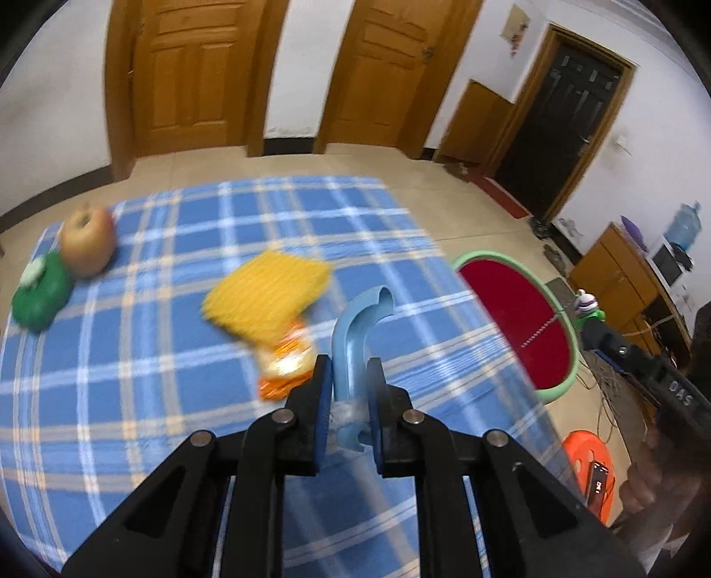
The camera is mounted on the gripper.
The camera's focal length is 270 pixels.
camera-nearest of the surface at column 268, row 463 and the surface at column 533, row 106: the surface at column 268, row 463
range to the surface at column 407, row 291: 0.27 m
the surface at column 432, row 97 observed depth: 1.68 m
deeper object, the surface at column 423, row 70 vs the surface at column 384, row 456: the surface at column 423, row 70
